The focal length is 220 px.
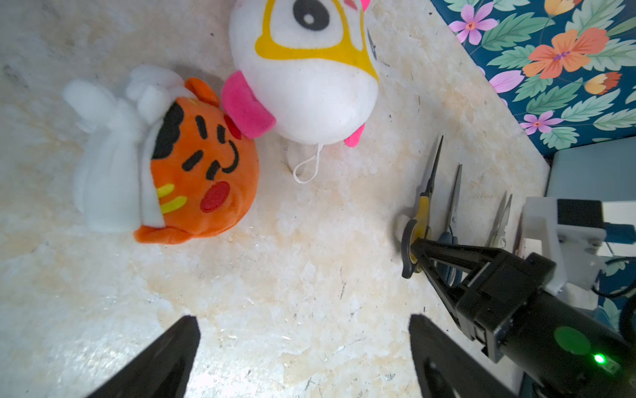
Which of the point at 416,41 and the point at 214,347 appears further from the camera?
the point at 416,41

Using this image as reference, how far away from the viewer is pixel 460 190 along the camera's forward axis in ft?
1.066

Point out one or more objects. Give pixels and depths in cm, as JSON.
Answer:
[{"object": "orange plush", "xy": [199, 172], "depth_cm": 12.3}]

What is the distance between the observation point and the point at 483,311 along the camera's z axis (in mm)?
149

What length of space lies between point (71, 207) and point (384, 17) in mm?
352

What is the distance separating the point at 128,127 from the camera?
0.104 m

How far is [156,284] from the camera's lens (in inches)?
6.28

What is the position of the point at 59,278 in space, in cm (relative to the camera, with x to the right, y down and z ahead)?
(-15.5, 4.5, 13.8)

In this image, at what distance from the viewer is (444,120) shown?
0.315m

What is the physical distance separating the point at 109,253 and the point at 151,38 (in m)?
0.148

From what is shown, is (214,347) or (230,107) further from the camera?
(214,347)

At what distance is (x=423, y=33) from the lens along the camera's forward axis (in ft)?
0.996

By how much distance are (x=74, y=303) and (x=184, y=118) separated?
13.2cm

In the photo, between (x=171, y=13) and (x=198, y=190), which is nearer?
(x=198, y=190)

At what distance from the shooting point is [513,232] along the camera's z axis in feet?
1.268

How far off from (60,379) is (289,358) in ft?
0.500

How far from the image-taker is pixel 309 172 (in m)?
0.218

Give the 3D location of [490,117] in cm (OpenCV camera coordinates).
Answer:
(30.7, -13.0, 37.1)
